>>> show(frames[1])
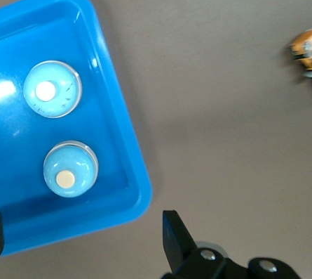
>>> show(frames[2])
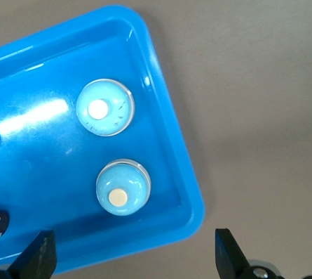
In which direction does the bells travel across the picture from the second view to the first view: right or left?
left
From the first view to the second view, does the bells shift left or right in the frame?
right
